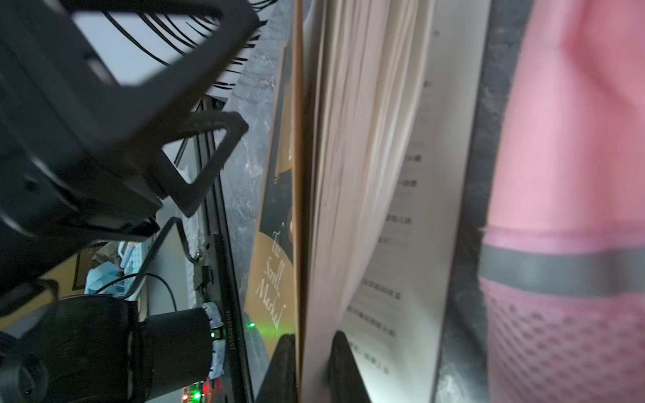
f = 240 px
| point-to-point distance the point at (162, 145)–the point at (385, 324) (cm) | 12.4 |
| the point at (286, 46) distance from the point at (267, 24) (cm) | 5.6 |
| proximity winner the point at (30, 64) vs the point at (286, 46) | point at (30, 64) |
